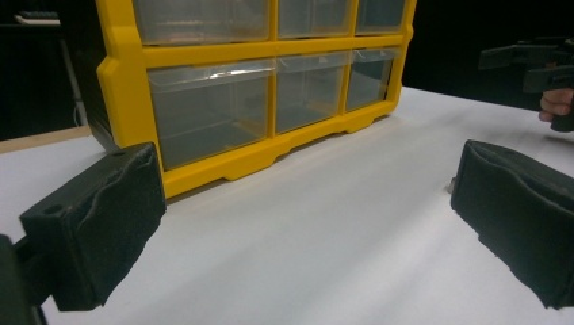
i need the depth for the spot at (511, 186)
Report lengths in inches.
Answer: 2.7 in.
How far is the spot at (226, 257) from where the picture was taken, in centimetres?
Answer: 19.5 cm.
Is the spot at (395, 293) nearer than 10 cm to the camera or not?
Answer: No.
